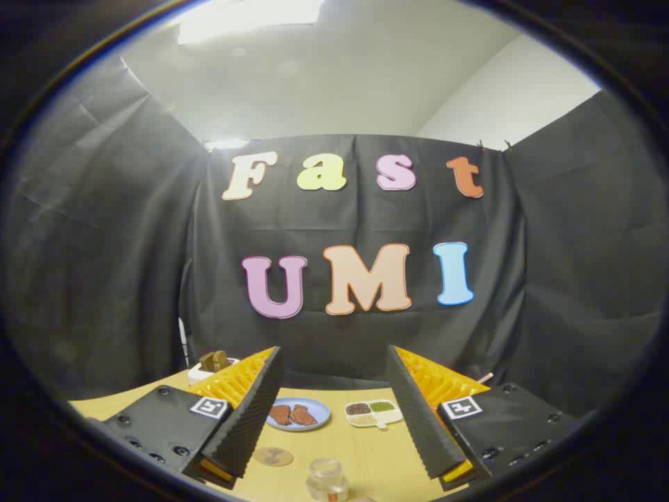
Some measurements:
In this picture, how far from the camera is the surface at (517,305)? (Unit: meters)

0.764 m.

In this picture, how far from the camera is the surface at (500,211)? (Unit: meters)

0.885 m.

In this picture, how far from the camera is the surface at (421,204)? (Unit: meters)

0.932 m.

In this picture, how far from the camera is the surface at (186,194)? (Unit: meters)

0.998 m.

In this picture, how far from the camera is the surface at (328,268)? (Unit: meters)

0.905 m.

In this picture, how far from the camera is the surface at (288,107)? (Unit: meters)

1.858 m.

